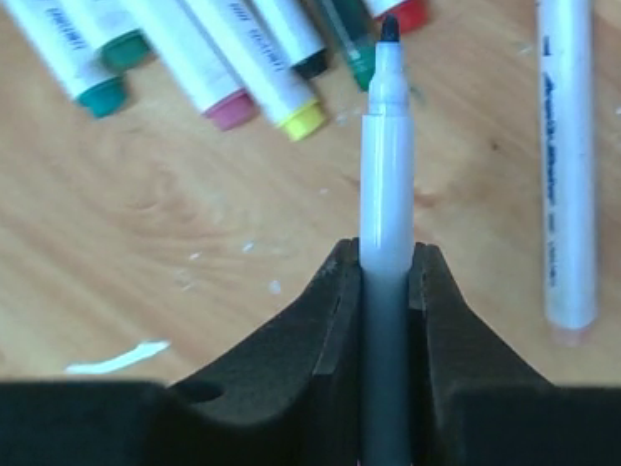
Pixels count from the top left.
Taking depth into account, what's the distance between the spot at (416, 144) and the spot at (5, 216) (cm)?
approx 12.3 centimeters
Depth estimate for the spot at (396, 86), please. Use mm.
It's roughly 123 millimeters from the lens.
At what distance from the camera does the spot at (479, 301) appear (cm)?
19.8 centimeters from the camera.
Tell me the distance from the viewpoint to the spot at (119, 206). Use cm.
21.5 centimeters from the camera.
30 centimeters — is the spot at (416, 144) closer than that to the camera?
Yes.
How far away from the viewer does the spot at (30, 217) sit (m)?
About 0.222 meters from the camera.
